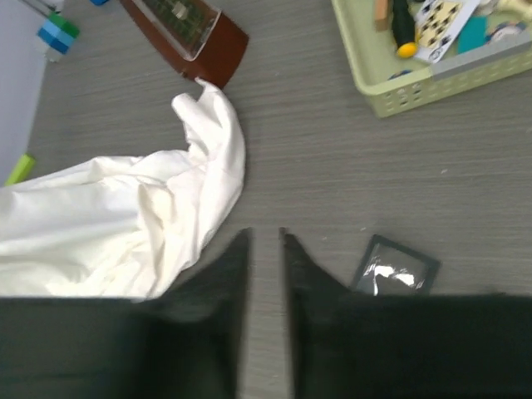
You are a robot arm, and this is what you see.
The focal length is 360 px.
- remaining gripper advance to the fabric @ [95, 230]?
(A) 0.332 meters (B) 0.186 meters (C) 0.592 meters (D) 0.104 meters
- B
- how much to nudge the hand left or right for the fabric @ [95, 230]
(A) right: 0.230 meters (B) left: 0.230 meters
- B
